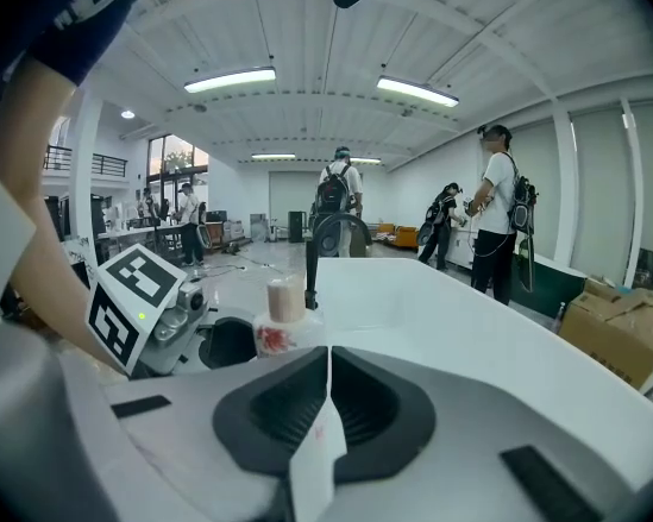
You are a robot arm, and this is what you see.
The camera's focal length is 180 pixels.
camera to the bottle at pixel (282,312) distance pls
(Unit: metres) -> 0.15 m
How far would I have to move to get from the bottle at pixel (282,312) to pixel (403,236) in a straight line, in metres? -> 4.74 m
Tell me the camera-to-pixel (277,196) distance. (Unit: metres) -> 4.99 m
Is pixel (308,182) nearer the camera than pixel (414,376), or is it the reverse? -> pixel (414,376)
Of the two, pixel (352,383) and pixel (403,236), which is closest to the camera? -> pixel (352,383)
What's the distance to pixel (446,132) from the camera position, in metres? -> 3.14 m
